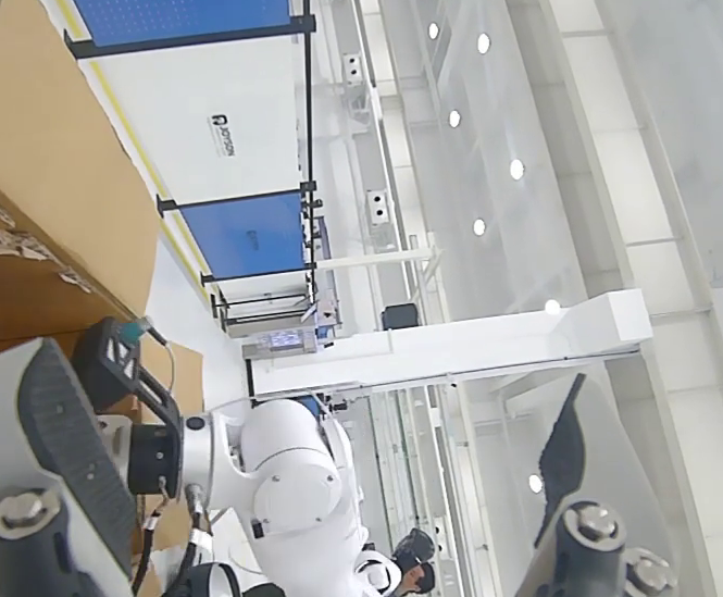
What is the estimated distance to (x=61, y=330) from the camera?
0.51 meters

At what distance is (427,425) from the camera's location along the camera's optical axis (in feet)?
23.65

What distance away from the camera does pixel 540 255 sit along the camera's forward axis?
20.177 feet

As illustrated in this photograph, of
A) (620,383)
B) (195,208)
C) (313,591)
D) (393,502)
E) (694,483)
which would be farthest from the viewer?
(393,502)

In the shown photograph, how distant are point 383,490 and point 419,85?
5.59 metres

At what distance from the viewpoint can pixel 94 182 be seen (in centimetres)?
40.8

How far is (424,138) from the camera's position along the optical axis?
24.377 feet

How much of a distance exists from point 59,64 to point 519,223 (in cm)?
641.4

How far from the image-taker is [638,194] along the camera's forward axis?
5.22m

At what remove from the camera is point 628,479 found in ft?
0.29

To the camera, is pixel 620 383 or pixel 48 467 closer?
pixel 48 467

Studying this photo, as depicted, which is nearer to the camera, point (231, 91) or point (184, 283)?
point (231, 91)

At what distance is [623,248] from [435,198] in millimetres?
2806

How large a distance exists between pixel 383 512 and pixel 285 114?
5.52 m

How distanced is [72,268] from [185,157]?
3073 millimetres

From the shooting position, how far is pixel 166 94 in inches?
108.59

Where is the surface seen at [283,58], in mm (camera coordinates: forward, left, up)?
(2616, 382, 1162)

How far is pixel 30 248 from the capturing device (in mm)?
344

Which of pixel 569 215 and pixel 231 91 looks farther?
pixel 569 215

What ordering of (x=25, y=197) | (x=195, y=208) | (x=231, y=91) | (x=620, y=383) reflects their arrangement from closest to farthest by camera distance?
1. (x=25, y=197)
2. (x=231, y=91)
3. (x=195, y=208)
4. (x=620, y=383)

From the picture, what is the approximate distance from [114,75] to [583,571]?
3.06m

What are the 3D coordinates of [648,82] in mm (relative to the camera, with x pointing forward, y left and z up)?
(5352, -2762, 2083)

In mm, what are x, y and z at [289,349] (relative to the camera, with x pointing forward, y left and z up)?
(5892, 807, -584)
